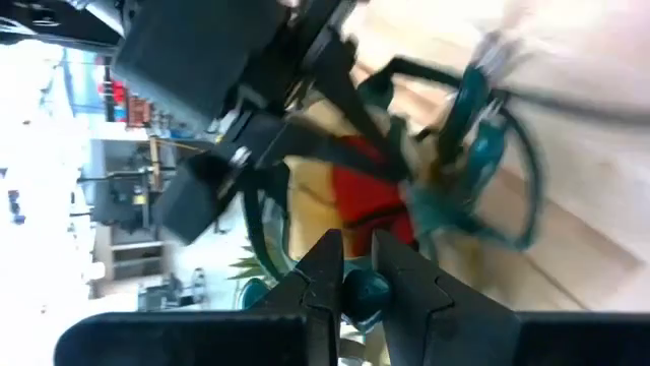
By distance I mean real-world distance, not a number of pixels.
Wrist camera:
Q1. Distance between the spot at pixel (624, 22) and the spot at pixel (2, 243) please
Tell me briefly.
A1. It's about 5.205 m.

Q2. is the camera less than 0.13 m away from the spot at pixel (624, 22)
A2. Nope.

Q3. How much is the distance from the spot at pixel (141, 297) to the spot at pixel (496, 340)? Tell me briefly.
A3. Roughly 5.805 m.

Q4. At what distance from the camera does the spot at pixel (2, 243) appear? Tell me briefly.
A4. Depth: 3.651 m.

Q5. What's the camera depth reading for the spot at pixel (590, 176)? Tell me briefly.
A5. Somewhere near 0.197 m.

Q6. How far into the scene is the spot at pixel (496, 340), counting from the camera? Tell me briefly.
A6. Its depth is about 0.041 m.

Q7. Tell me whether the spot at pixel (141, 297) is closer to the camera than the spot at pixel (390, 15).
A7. Nope.

